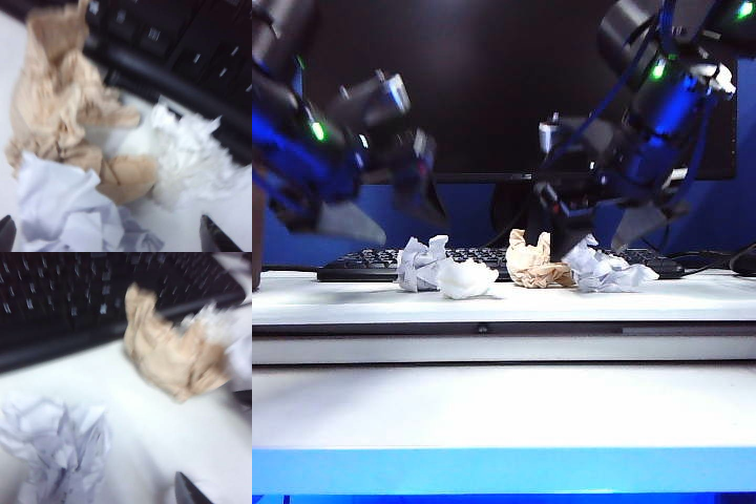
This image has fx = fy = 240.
how much further does the gripper need to advance to be level with the tan ball @ (169, 357)
Tell me briefly.
=> Approx. 10.6 centimetres.
Is the keyboard @ (38, 304) still farther away than 10 centimetres along the line the tool tip is pointing? (Y/N)
=> Y
Along the hand's up/down axis, how far is the keyboard @ (38, 304) from the gripper's pointing line? Tell me briefly.
=> Around 3.3 centimetres up, I think.
to point at the tan ball @ (169, 357) how must the gripper move in left right and up down
Answer in a sentence.
=> The offset is 5.8 centimetres to the right and 0.4 centimetres up.
Camera view: the keyboard @ (38, 304) left or right of the gripper? Tell me briefly.
=> Confirmed: left.
